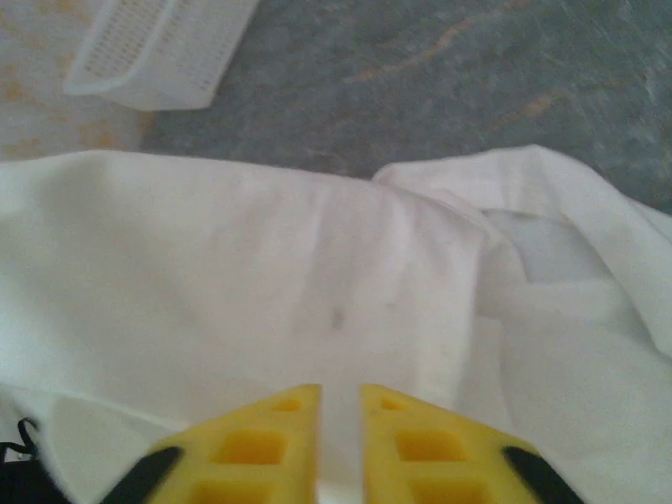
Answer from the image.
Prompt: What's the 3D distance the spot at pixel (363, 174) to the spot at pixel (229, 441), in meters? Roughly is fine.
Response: 0.29 m

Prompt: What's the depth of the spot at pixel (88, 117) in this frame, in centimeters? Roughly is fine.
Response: 62 cm

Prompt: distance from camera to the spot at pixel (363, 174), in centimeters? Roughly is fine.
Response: 34 cm

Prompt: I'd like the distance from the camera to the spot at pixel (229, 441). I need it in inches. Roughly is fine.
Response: 3 in

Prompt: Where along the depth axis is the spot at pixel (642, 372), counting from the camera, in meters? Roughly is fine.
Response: 0.20 m

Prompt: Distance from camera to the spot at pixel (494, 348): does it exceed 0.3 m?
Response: No

